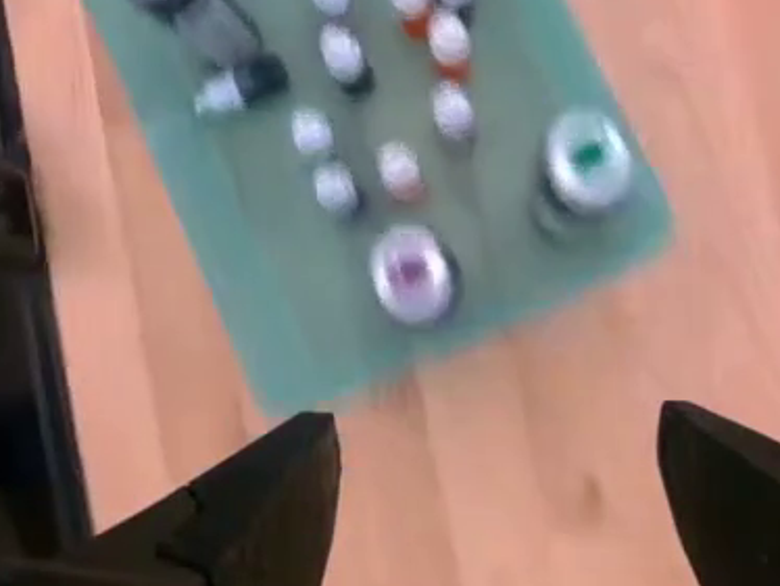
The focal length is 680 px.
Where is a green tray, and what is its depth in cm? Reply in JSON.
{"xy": [320, 343], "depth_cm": 34.1}
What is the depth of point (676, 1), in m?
0.33
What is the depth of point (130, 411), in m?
0.35
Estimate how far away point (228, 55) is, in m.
0.33
